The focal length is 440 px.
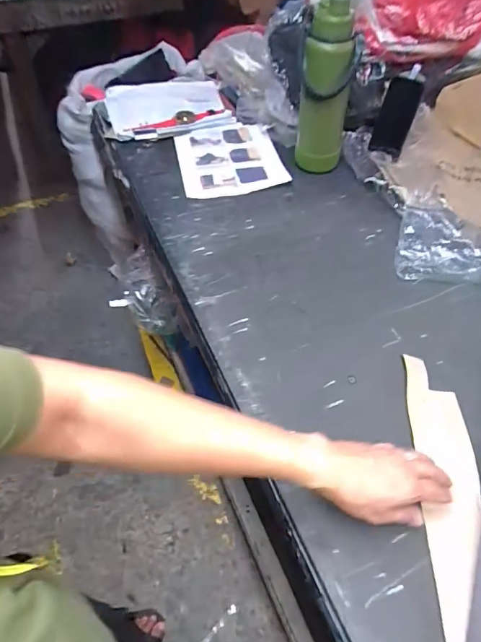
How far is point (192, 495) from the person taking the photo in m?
1.35

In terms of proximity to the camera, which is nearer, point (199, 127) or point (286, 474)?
point (286, 474)

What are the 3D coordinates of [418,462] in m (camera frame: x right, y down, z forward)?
(0.192, 0.153, 0.466)

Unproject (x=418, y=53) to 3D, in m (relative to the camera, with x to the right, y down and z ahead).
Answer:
(0.393, -0.589, 0.980)

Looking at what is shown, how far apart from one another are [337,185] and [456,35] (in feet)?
1.52

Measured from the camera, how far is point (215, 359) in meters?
0.64

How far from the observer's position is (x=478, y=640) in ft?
1.30

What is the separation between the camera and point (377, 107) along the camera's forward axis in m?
1.07

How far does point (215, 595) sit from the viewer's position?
1.19m

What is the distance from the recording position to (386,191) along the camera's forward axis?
859 mm

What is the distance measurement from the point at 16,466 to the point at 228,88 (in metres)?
1.34

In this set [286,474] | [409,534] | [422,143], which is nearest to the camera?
[286,474]

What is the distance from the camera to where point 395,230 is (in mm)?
797

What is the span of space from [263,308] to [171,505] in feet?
3.00

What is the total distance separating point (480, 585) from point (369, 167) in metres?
0.77

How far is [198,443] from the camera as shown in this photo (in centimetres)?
37.6

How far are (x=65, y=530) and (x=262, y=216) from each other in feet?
3.63

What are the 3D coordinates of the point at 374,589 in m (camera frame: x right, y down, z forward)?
(0.139, 0.278, 0.445)

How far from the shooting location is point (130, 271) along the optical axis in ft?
3.74

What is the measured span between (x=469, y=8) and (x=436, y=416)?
94.2 centimetres

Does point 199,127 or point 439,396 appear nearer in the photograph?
point 439,396

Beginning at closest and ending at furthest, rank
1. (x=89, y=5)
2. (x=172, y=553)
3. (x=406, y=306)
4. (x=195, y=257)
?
(x=406, y=306)
(x=195, y=257)
(x=172, y=553)
(x=89, y=5)

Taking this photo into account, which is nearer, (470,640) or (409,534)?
(470,640)
